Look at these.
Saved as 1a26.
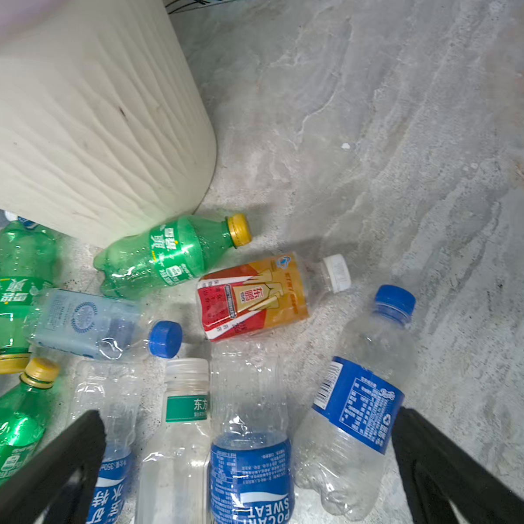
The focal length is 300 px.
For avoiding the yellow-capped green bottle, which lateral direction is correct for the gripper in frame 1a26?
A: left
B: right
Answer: B
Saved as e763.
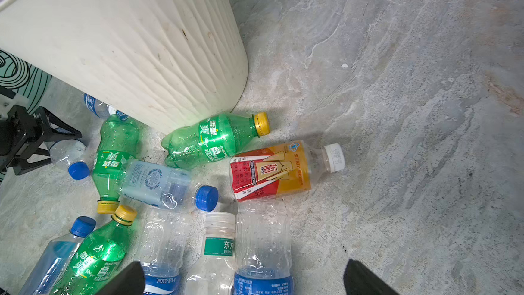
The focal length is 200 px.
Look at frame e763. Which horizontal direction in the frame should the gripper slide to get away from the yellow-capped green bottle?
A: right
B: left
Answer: A
